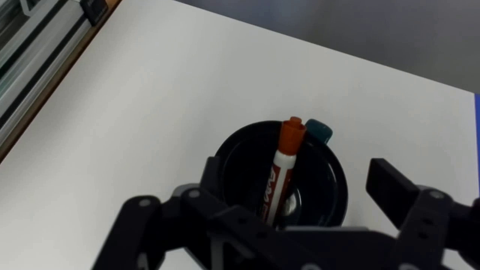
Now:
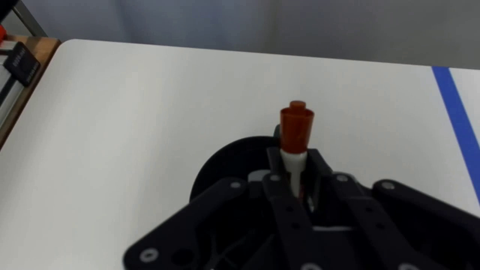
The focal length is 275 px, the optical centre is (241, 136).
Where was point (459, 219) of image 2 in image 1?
on the gripper
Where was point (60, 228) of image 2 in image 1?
[104, 156]
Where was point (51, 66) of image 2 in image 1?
[117, 11]
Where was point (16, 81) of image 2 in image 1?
[86, 20]
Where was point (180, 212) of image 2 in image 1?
on the gripper
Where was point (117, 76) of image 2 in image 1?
[173, 35]
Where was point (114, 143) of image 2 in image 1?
[160, 95]
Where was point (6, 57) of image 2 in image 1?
out of view
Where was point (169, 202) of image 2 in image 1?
[198, 158]
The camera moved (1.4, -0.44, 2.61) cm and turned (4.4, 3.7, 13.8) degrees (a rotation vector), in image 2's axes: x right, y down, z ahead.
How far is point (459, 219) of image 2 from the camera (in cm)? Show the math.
Match in image 1: it moves with the camera, so can't triangulate
Estimated depth ≈ 9.8 cm
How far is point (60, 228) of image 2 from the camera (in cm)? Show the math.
Match in image 1: (104, 156)
Lens distortion: small
With the camera's turn undone = (104, 156) rotated by (-4.4, -3.7, -13.8) degrees = (91, 214)
Disparity in x = 91 - 60 = 31 px
Pixels from centre = 91 - 241 = -150 px
Depth = (focal length × move right - pixels from centre × move ahead) / disparity = (275 × 1.4 - (-150) × 2.61) / 31 = (385 - (-391.5)) / 31 = 776.5 / 31 = 25.0 cm
